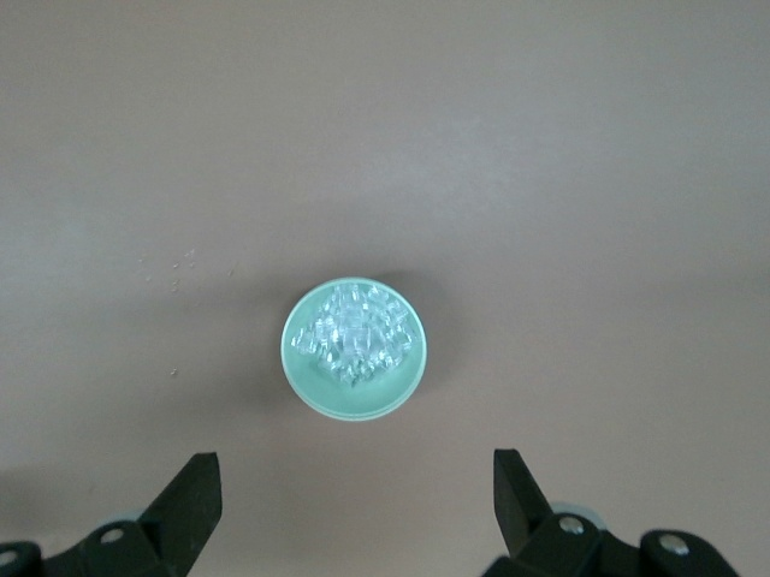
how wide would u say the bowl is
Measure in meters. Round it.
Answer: Approximately 0.14 m.
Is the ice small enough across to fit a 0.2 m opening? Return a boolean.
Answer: True
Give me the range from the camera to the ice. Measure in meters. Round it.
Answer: Approximately 0.45 m.
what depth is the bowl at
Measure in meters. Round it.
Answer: Approximately 0.45 m.
